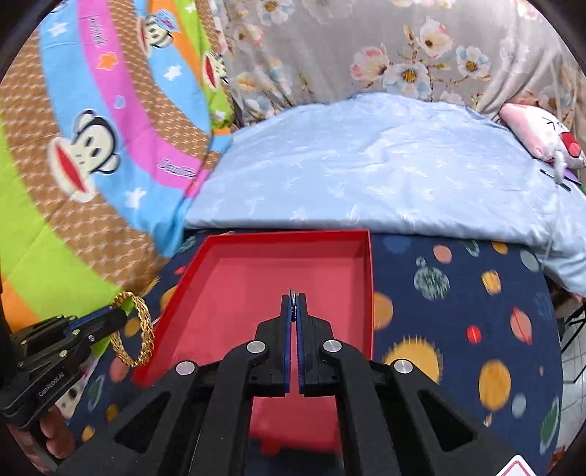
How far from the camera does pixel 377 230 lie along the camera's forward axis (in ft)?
1.05

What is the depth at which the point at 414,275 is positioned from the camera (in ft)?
0.87

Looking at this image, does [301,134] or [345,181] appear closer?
[345,181]

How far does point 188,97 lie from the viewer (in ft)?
1.83

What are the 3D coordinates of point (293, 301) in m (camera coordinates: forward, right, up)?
(0.120, -0.001, -0.030)

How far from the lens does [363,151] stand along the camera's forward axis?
48.8 cm

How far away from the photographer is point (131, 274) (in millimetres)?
340

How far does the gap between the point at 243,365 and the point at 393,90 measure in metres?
1.10

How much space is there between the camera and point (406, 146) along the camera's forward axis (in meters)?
0.49

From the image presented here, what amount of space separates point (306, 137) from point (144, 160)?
46.7 cm

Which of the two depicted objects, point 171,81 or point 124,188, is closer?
point 124,188

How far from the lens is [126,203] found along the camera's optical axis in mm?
405

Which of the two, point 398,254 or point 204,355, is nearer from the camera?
point 204,355

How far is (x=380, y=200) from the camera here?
1.117ft

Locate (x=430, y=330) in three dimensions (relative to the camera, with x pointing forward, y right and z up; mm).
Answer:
(208, 151, -93)

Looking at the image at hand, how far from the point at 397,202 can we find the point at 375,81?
31.19 inches

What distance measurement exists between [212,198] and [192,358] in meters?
0.33
